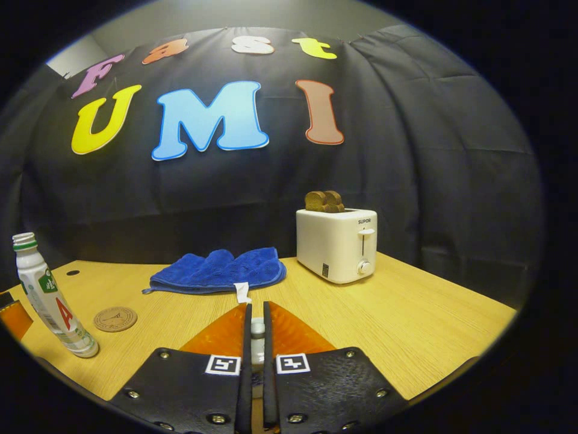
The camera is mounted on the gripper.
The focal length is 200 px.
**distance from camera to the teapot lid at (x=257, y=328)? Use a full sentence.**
The camera is separated from the teapot lid at (x=257, y=328) by 0.098 meters.

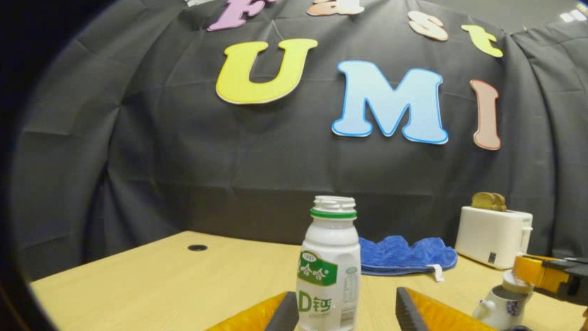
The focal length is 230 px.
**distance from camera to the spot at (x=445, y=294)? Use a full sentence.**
The camera is separated from the spot at (x=445, y=294) by 0.285 meters.

